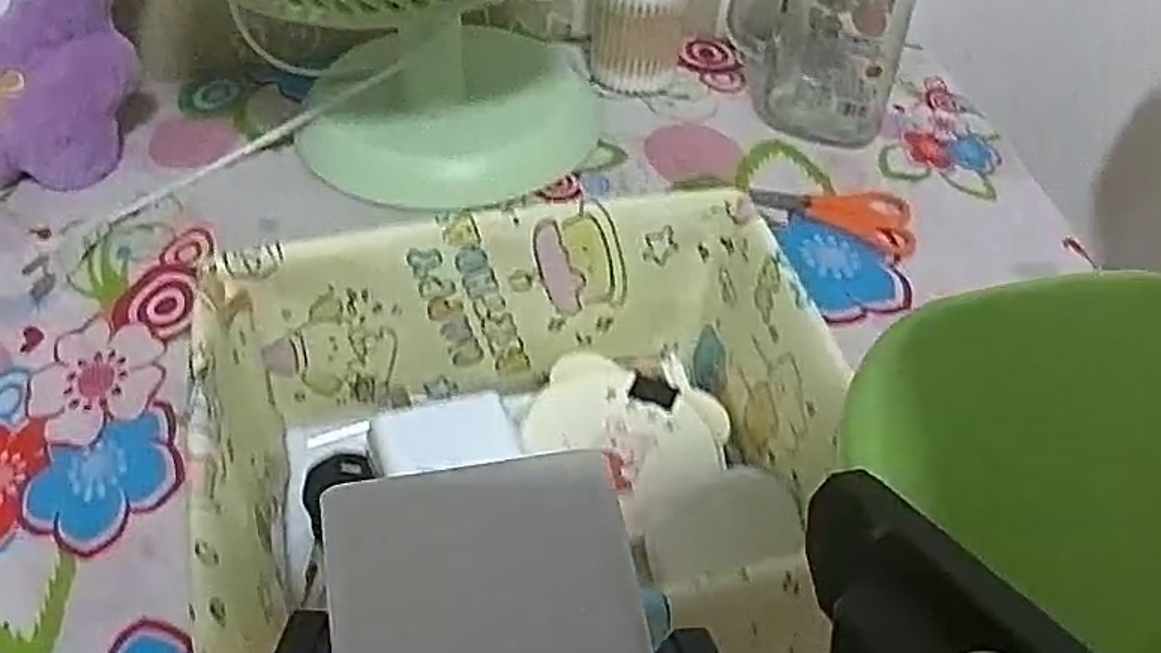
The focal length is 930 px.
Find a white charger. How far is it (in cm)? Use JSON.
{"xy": [435, 436], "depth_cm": 28.9}
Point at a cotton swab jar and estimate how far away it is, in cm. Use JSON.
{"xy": [641, 18], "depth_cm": 49.8}
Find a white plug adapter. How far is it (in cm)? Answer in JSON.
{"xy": [489, 647], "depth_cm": 10.4}
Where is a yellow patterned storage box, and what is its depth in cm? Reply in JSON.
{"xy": [240, 538], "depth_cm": 25.1}
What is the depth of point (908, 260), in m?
0.44
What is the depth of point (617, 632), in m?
0.10
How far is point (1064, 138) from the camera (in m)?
0.71
